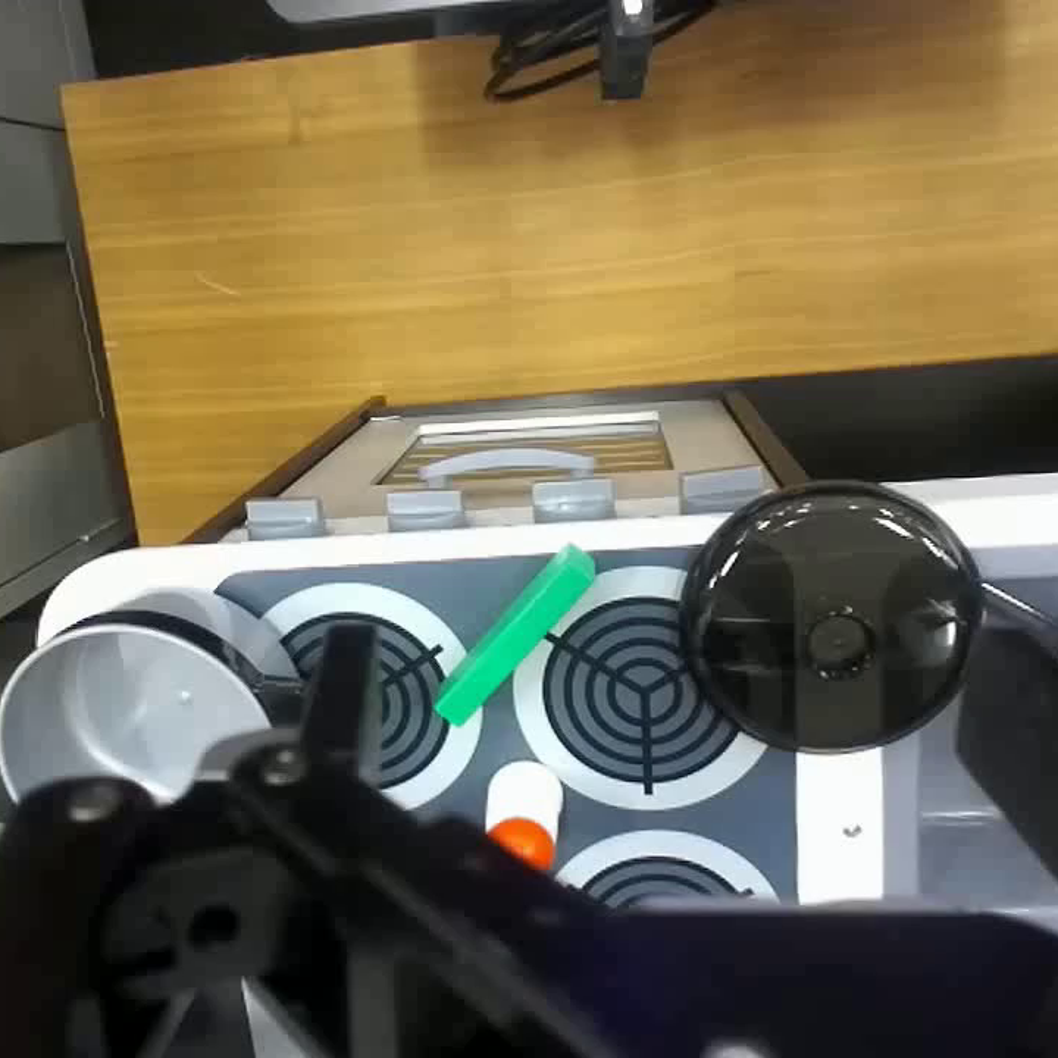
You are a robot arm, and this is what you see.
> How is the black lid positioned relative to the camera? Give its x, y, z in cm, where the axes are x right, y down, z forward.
(14.7, 3.0, 44.4)
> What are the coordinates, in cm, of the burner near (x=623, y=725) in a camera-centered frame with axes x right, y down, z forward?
(6.7, 8.7, 48.9)
